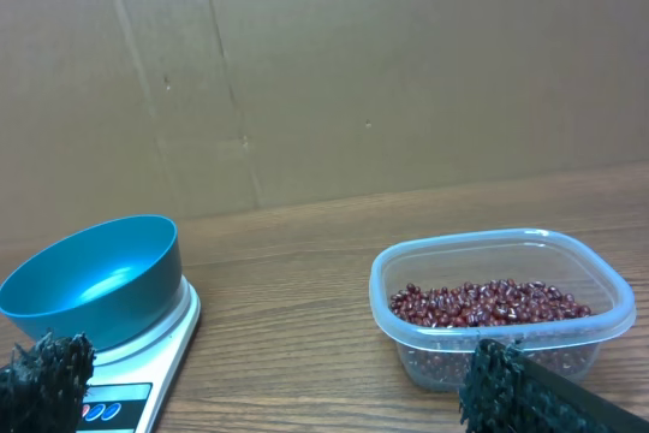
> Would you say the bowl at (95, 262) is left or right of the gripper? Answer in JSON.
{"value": "left"}
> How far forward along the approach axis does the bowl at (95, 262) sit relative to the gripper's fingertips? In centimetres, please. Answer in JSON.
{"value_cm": 30.3}
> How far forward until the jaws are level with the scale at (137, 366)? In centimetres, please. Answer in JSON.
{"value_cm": 18.2}
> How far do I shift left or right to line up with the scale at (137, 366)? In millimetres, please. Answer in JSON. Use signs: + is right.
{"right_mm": -129}
